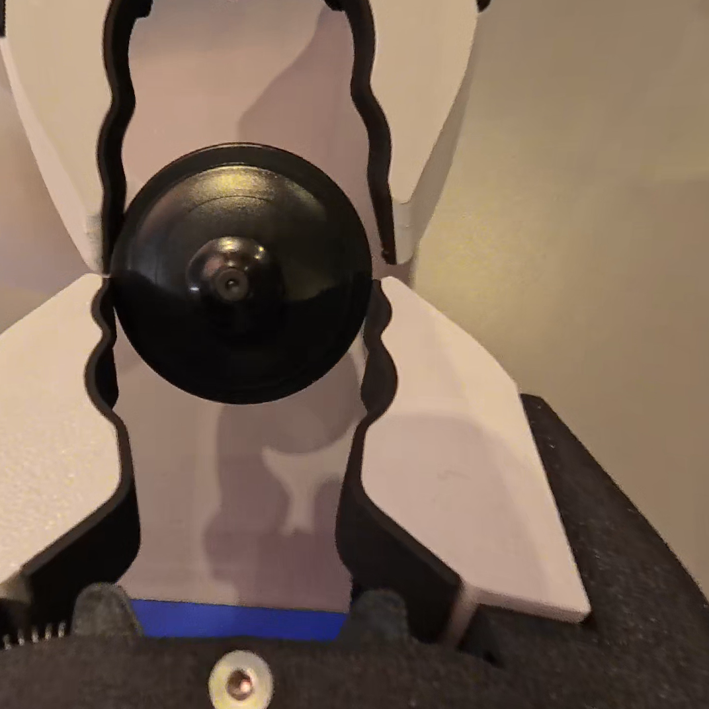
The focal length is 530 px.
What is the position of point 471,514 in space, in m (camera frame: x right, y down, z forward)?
(0.014, 0.021, 0.077)

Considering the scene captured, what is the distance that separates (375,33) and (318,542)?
255 millimetres

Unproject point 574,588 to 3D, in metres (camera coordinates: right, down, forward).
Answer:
(0.024, 0.027, 0.071)

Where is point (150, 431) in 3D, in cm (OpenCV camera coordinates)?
(-12.6, 4.6, 30.8)

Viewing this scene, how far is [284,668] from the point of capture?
5.3 cm

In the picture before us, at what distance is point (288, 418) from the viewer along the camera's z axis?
0.302 meters

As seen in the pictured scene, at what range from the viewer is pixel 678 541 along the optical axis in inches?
11.25

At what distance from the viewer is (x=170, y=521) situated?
1.003ft

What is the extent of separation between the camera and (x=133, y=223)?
11.8 centimetres

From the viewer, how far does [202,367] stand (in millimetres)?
127

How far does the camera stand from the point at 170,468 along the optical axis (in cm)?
30.7

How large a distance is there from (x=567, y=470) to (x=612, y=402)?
22.1 centimetres

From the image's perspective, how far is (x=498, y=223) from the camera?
0.294 m

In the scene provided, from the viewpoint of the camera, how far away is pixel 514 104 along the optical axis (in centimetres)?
29.5

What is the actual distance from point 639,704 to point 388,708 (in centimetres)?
2.6
